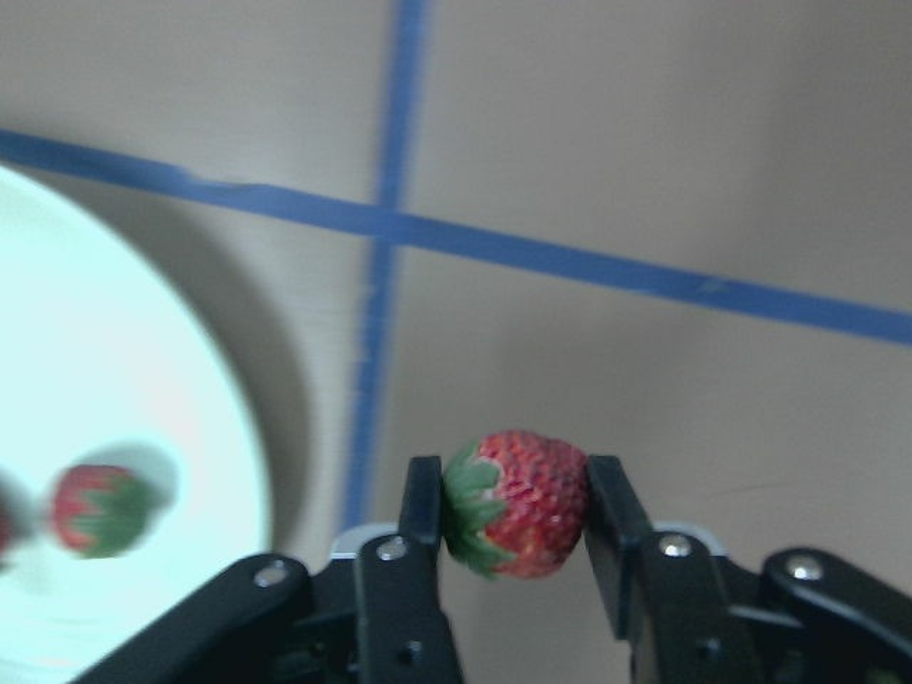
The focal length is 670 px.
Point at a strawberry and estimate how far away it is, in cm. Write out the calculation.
Position in the image: (517, 485)
Edges: (515, 431), (515, 576)
Apparent size = 576 − 431 = 145 px
Physical size ≈ 3.0 cm
Distance from the camera = focal length × physical size / apparent size = 670 × 3.0 / 145 = 13.9 cm
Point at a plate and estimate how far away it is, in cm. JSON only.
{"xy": [116, 376], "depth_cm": 20.8}
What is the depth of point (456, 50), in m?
0.18
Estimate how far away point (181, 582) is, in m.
0.22
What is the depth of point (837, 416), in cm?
20.7
